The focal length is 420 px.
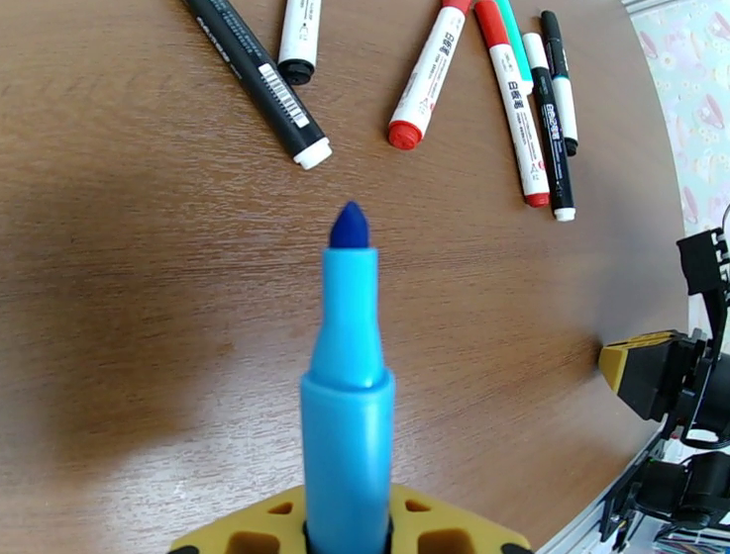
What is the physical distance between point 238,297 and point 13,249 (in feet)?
0.29

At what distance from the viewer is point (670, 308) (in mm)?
433

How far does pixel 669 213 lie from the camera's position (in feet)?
1.49

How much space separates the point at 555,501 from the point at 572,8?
485 millimetres

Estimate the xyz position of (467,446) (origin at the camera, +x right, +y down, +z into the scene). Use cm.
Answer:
(5.5, 9.0, 20.6)

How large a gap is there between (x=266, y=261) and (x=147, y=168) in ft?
0.19

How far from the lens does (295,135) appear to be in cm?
14.8

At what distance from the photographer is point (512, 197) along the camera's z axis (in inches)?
9.22

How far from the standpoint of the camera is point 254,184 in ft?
0.50

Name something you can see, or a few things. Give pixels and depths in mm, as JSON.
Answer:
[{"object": "bright blue plastic marker", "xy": [347, 415], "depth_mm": 54}]

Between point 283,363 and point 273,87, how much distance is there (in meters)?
0.10

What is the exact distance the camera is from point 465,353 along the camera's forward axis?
206 mm

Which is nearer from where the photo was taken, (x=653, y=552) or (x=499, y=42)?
(x=499, y=42)

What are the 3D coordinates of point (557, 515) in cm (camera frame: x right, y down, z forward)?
(15.6, 18.9, 26.5)

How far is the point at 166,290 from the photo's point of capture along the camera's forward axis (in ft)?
0.43

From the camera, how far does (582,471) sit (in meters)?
0.28

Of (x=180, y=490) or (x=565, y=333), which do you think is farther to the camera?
(x=565, y=333)

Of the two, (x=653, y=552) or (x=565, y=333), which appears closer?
(x=565, y=333)
